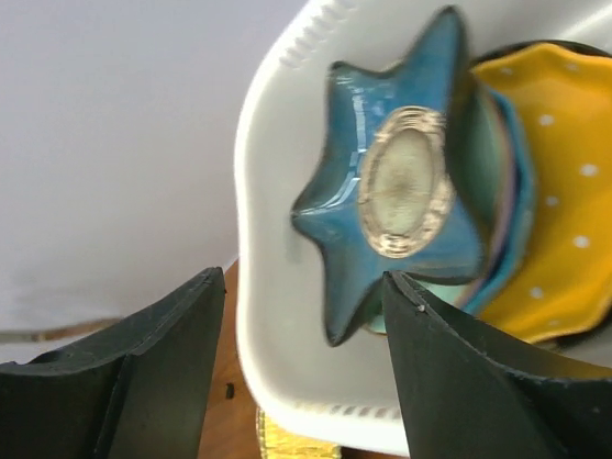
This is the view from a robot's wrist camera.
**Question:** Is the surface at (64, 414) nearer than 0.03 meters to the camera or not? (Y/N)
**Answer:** N

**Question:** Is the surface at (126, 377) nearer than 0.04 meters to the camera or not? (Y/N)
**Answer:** N

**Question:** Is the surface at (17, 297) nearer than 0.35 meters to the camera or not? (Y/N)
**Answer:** N

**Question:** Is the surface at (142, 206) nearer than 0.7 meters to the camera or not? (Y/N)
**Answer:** Y

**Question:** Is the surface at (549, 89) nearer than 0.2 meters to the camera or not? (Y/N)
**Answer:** N

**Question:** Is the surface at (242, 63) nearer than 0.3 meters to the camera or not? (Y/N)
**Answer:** N

